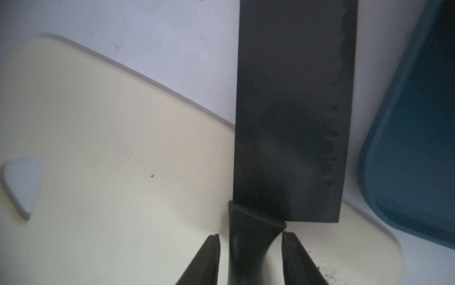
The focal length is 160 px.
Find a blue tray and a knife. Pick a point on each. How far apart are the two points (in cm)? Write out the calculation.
Blue tray: at (418, 148), depth ≈ 9.9 cm
Knife: at (290, 111), depth ≈ 9.8 cm
Gap across the image ≈ 8.3 cm
Depth gap = 9.9 - 9.8 = 0.1 cm
Straight-line distance = √(gap across the image² + depth gap²) = √(8.3² + 0.1²) = 8.3 cm
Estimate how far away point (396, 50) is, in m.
0.092
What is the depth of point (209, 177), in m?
0.105
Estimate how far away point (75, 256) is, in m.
0.119
